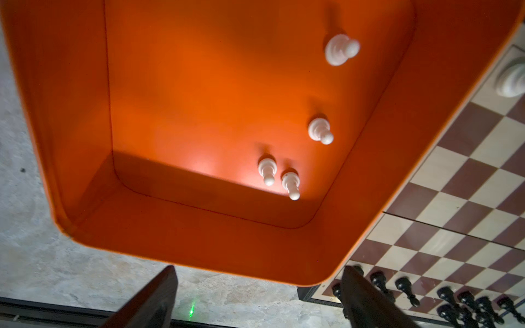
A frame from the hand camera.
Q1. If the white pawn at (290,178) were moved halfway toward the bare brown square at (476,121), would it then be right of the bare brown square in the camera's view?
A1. no

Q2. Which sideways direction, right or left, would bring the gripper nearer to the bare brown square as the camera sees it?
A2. right

